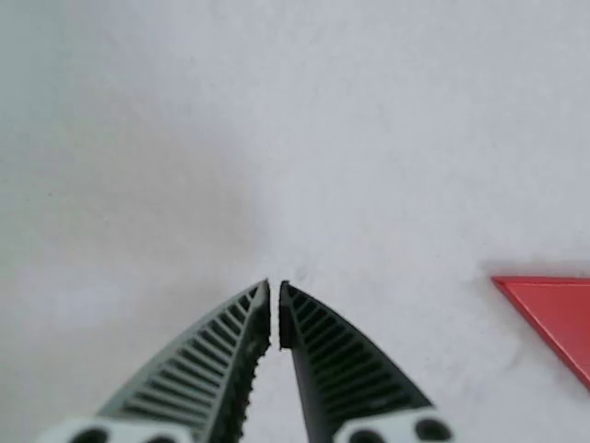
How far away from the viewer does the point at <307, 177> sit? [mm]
I'd estimate 145 millimeters.
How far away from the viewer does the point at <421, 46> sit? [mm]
I'd estimate 142 millimeters.
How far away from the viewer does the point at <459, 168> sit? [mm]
I'd estimate 145 millimeters.
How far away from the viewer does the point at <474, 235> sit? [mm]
I'd estimate 147 millimeters.
